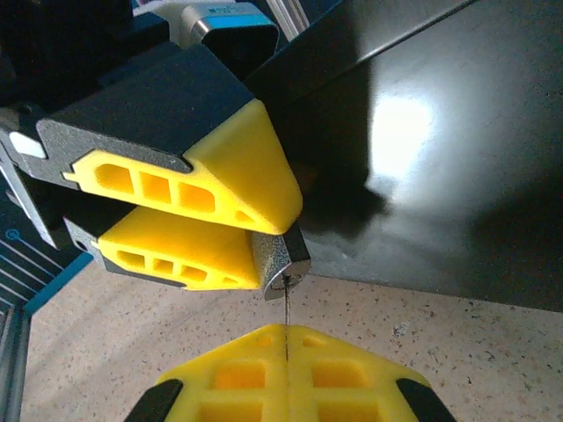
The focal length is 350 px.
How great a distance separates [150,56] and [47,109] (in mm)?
38

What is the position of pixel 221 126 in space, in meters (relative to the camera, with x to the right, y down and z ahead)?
(-0.017, -0.024, 0.095)

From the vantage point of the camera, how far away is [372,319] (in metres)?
0.211

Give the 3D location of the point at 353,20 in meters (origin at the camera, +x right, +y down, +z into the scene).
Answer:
(0.017, -0.047, 0.082)

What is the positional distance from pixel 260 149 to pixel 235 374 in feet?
0.199

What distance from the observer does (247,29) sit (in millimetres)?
153

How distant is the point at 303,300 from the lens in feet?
0.823

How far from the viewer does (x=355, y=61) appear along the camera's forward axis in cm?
8.8

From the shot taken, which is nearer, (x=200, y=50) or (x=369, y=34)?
(x=369, y=34)

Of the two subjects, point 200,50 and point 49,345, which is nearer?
point 200,50

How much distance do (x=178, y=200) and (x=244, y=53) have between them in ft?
0.321

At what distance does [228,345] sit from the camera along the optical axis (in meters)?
0.078

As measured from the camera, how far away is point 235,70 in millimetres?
165

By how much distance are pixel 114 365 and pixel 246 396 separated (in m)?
0.317

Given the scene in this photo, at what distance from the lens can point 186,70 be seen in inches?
4.12

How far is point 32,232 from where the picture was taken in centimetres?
56.4

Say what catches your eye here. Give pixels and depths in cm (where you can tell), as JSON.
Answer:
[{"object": "padlock", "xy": [280, 260], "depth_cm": 10.6}, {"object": "key", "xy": [287, 309]}]
